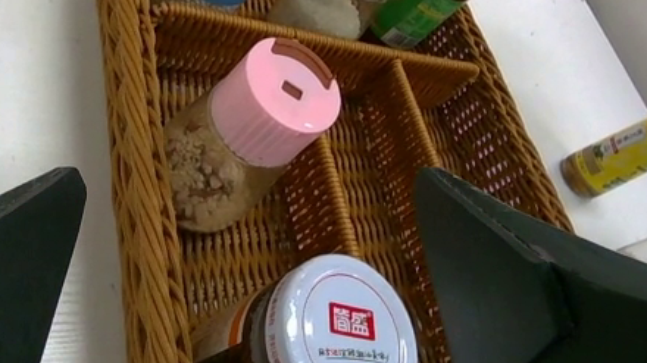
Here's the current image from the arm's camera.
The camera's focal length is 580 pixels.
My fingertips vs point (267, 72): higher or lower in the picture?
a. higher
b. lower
b
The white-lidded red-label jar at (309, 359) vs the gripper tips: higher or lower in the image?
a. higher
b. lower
b
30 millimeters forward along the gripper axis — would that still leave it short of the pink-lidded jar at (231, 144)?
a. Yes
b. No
a
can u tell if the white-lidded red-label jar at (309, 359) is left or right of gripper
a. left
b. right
b
